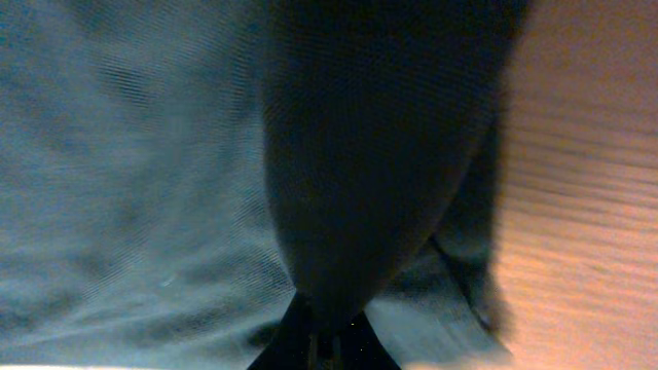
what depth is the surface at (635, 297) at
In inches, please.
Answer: The depth is 4.1 inches.
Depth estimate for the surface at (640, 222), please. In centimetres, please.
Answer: Maybe 9.0 centimetres.
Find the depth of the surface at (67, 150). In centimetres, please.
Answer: The surface at (67, 150) sits about 9.7 centimetres away.
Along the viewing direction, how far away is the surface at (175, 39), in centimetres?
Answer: The camera is 7.7 centimetres from the surface at (175, 39).
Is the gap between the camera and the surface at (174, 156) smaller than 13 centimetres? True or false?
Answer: True.
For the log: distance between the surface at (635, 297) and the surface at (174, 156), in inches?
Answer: Looks like 5.8 inches.
